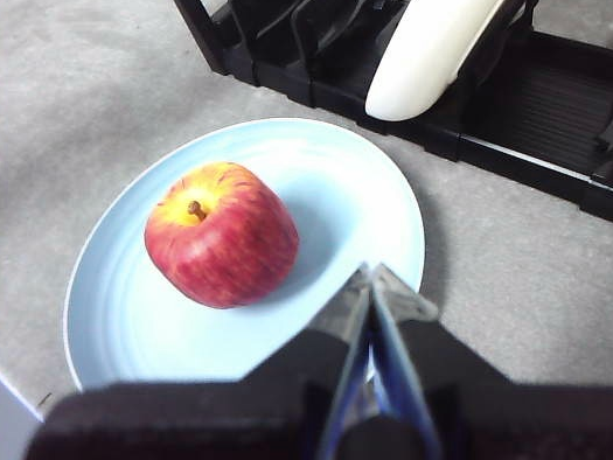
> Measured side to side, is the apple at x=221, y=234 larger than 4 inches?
no
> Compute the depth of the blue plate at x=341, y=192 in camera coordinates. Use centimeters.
32.9
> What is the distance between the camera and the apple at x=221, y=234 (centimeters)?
24.4
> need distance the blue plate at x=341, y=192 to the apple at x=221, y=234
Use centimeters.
10.0
